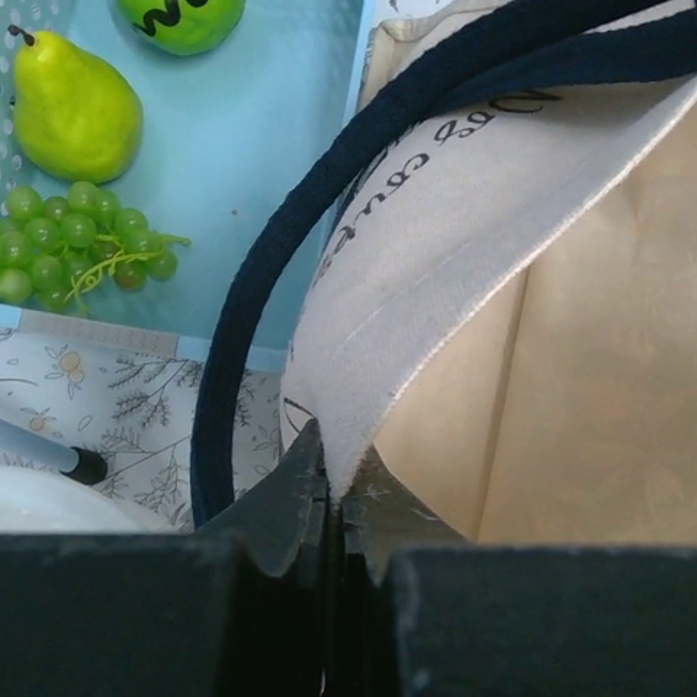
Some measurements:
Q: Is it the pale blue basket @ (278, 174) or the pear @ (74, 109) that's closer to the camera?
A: pear
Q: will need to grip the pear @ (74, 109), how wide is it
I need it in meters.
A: 0.068
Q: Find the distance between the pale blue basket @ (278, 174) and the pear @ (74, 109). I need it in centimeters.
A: 12.2
